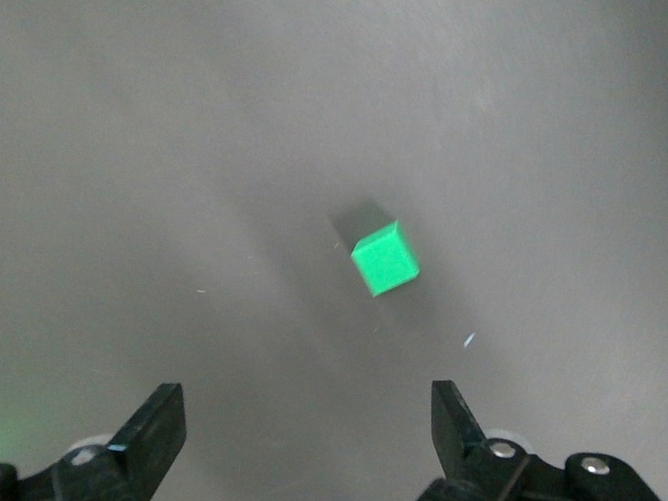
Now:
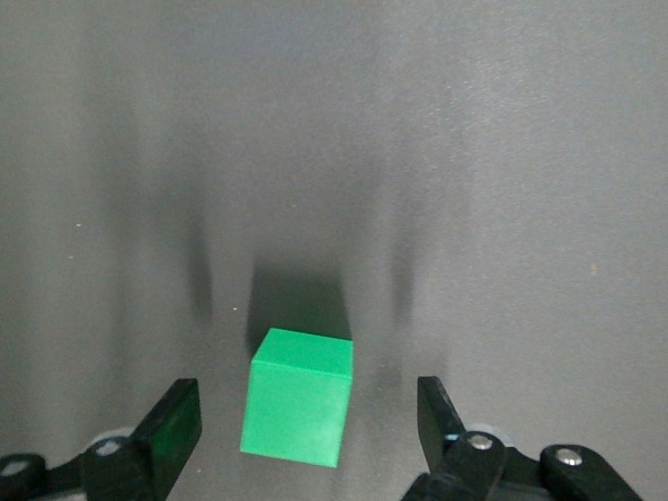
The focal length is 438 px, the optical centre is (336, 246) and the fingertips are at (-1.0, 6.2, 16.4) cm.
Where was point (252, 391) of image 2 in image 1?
[364, 270]
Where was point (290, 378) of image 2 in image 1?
[381, 247]
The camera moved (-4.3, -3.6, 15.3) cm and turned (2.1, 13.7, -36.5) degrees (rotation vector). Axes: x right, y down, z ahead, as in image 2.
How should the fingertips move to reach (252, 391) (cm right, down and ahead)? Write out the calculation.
Match in image 1: (364, 270)
Lens distortion: small
With the camera's turn undone = (364, 270) rotated by (-2.1, -13.7, 36.5) degrees = (240, 265)
Shift in y = 265 - 391 = -126 px
Pixels from centre = 265 - 246 = 19 px
Depth = (focal length × move down - pixels from centre × move ahead) / shift = (438 × (-3.6) - 19 × 15.3) / (-126) = (-1576.8 - 290.7) / (-126) = -1867.5 / (-126) = 14.8 cm
Right of the camera = (x - centre x) × depth / focal length = (252 - 336) × 14.8 / 438 = -2.8 cm
Down from the camera = (y - centre y) × depth / focal length = (391 - 246) × 14.8 / 438 = 4.9 cm
From the fingertips = (right, down, depth) - fingertips = (-2.8, 4.9, 14.8) - (-1.0, 6.2, 16.4) = (-1.8, -1.3, -1.6) cm
Between the fingers? maybe
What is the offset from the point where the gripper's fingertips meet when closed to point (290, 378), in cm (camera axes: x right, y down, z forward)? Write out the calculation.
Match in image 1: (381, 247)
Lens distortion: small
With the camera's turn undone = (381, 247) rotated by (-2.1, -13.7, 36.5) degrees = (268, 256)
Shift in y = 256 - 378 = -122 px
Pixels from centre = 256 - 246 = 10 px
Depth = (focal length × move down - pixels from centre × move ahead) / shift = (438 × (-3.6) - 10 × 15.3) / (-122) = (-1576.8 - 153) / (-122) = -1729.8 / (-122) = 14.2 cm
Right of the camera = (x - centre x) × depth / focal length = (290 - 336) × 14.2 / 438 = -1.5 cm
Down from the camera = (y - centre y) × depth / focal length = (378 - 246) × 14.2 / 438 = 4.3 cm
From the fingertips = (right, down, depth) - fingertips = (-1.5, 4.3, 14.2) - (-1.0, 6.2, 16.4) = (-0.5, -1.9, -2.2) cm
Between the fingers? no
